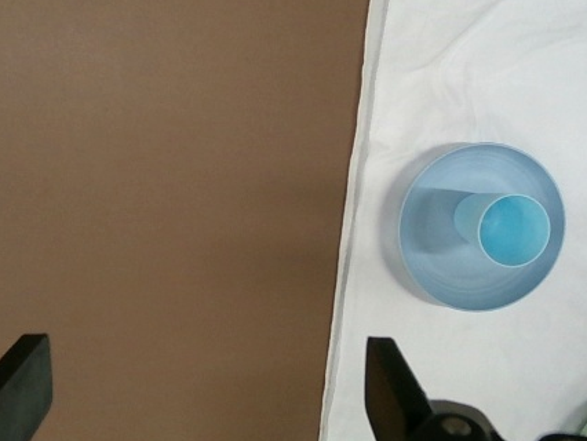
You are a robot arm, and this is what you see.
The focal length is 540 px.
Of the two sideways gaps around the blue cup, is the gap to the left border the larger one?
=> yes
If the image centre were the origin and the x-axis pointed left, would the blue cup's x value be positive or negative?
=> negative
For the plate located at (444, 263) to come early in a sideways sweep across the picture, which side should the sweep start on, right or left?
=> right
